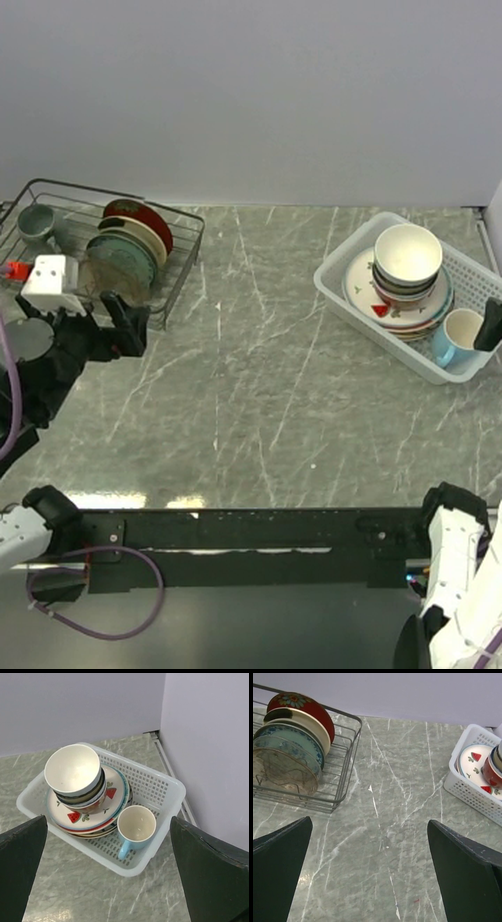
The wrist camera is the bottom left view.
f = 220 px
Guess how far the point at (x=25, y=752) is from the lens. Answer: 76.2 centimeters
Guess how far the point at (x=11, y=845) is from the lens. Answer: 9.9 centimeters
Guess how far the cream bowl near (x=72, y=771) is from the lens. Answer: 45.1 centimeters
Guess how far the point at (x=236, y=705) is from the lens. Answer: 37.7 centimeters
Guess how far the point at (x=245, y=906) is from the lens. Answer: 6.6 centimeters
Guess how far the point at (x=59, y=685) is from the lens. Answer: 59.9 centimeters
